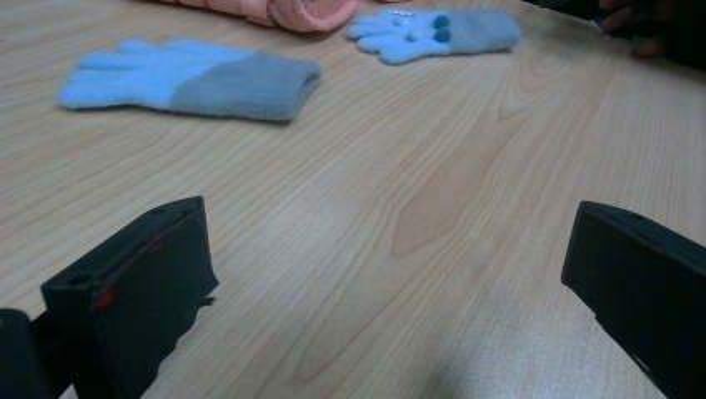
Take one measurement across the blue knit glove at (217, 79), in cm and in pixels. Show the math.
Actual span ≈ 13.4 cm
Opposite edges: (77, 71), (314, 85)
Apparent span = sqrt((314 - 77)^2 + (85 - 71)^2) = 237 px
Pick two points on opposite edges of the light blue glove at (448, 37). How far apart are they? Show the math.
Actual span ≈ 13.1 cm
Opposite edges: (350, 37), (518, 37)
Apparent span = 518 - 350 = 168 px
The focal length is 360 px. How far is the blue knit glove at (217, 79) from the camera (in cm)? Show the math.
Depth = focal length * actual span / apparent span = 360 * 13.4 / 237 = 20.4 cm
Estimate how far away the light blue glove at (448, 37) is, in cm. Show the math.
Depth = focal length * actual span / apparent span = 360 * 13.1 / 168 = 28.1 cm
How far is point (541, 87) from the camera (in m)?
0.26
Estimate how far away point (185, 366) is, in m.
0.11
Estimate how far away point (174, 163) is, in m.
0.17
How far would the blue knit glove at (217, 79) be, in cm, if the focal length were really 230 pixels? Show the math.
Depth = focal length * actual span / apparent span = 230 * 13.4 / 237 = 13.0 cm
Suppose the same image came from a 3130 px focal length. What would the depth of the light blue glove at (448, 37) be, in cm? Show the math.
Depth = focal length * actual span / apparent span = 3130 * 13.1 / 168 = 244.1 cm
